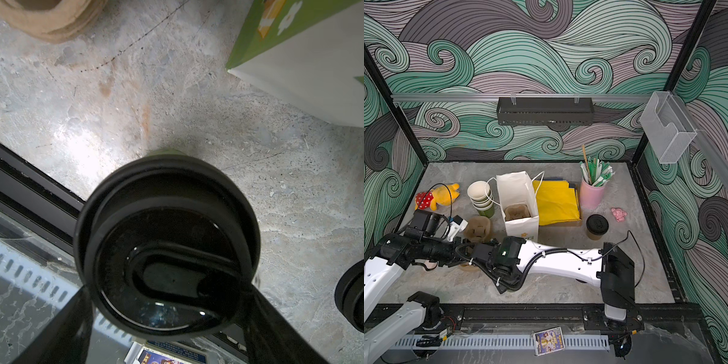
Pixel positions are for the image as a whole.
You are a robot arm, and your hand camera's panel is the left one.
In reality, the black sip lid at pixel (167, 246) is 0.08 metres wide.
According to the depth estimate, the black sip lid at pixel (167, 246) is 0.08 metres from the camera.
